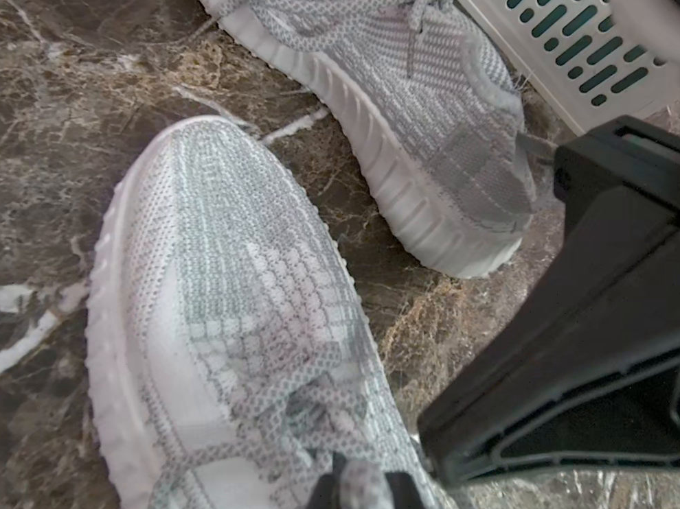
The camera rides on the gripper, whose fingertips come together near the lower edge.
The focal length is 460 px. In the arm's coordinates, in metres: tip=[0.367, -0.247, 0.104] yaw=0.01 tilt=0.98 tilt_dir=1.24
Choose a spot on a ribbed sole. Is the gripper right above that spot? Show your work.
Ribbed sole: pixel (451, 245)
Where the gripper would land: (300, 486)
Error right in the picture ≈ 0.072 m
Error up in the picture ≈ 0.087 m
Picture right, in the arm's axes = (cos(yaw), sin(yaw)) = (cos(0.01), sin(0.01)) = (1.000, 0.010)
Picture up, in the arm's axes = (-sin(yaw), cos(yaw)) = (-0.010, 1.000)
Move = error right · picture right + error up · picture up = 0.072 · (1.000, 0.010) + 0.087 · (-0.010, 1.000) = (0.071, 0.088) m
Goal = tip + move = (0.367, -0.247) + (0.071, 0.088) = (0.438, -0.159) m
Length of the move = √(0.071² + 0.088²) = 0.113 m
Lined up (within 0.02 m)? 0.113 ≥ 0.02, so no
